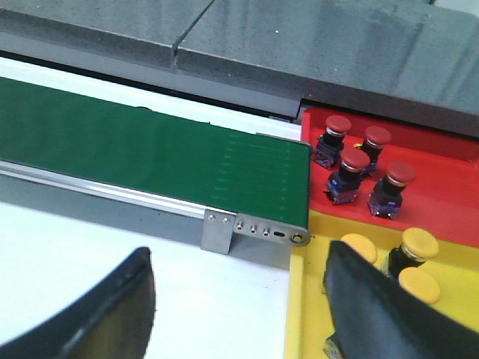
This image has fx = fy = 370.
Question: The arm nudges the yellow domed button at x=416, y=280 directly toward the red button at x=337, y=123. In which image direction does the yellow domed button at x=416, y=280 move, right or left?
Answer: left

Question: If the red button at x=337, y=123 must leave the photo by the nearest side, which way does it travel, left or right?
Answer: right

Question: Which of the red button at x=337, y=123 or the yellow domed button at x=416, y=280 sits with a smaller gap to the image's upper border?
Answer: the red button

